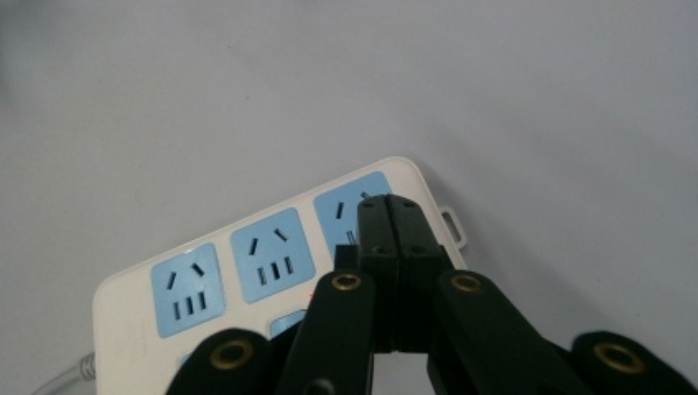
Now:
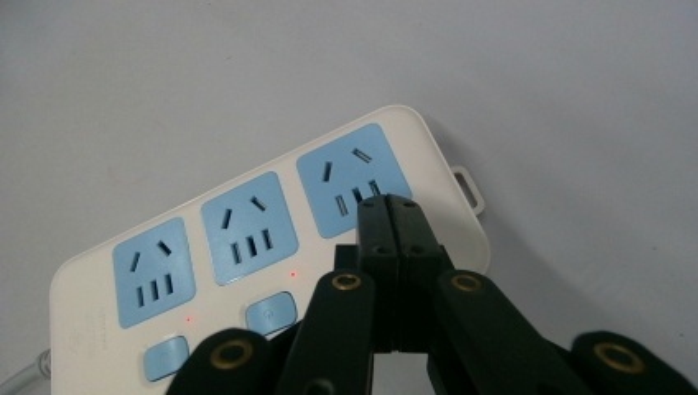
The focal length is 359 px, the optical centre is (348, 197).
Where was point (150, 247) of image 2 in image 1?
[185, 268]
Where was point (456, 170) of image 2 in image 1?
[444, 210]
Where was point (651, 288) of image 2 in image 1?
[596, 312]
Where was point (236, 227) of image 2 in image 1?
[261, 254]
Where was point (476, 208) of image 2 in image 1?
[459, 242]
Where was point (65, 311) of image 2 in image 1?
[107, 322]
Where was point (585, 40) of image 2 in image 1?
[551, 105]
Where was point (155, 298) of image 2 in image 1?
[190, 313]
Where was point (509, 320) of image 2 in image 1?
on the gripper
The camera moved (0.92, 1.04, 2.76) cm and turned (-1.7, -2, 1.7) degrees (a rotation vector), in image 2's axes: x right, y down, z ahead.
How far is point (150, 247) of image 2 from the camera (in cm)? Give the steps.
Match in image 1: (185, 268)
Lens distortion: small
Without the rotation = (185, 268) rotated by (1.7, 2, -1.7) degrees = (203, 261)
Parallax in x = 203 - 150 = 53 px
Pixels from centre = 203 - 348 = -145 px
Depth = (focal length · move right - pixels from centre · move ahead) / parallax = (359 · 0.92 - (-145) · 2.76) / 53 = (330.28 - (-400.2)) / 53 = 730.48 / 53 = 13.8 cm
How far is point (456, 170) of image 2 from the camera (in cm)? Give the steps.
Match in image 1: (444, 210)
Lens distortion: small
Without the rotation = (444, 210) rotated by (1.7, 2, -1.7) degrees = (458, 196)
Parallax in y = 196 - 170 = 26 px
Pixels from centre = 196 - 197 = -1 px
Depth = (focal length · move down - pixels from centre · move ahead) / parallax = (359 · 1.04 - (-1) · 2.76) / 26 = (373.36 - (-2.76)) / 26 = 376.12 / 26 = 14.5 cm
